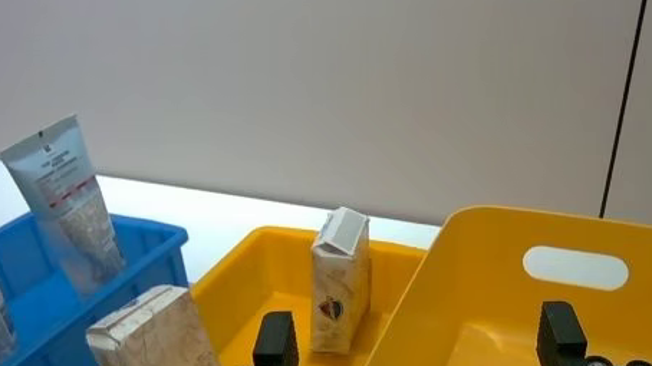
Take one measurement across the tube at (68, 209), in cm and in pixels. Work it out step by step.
Real size ≈ 4.9 cm
Edges: (41, 224), (101, 192)
Size in pixels = √((101 - 41)² + (224 - 192)²) = 68 px
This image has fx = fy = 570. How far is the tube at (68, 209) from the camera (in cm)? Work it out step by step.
Distance from the camera = focal length × real size / size in pixels = 570 × 4.9 / 68 = 41.1 cm
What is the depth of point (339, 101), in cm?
55.9
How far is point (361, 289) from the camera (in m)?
0.44
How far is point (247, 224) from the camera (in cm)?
64.2
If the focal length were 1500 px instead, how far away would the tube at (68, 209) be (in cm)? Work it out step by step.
Distance from the camera = focal length × real size / size in pixels = 1500 × 4.9 / 68 = 108.1 cm
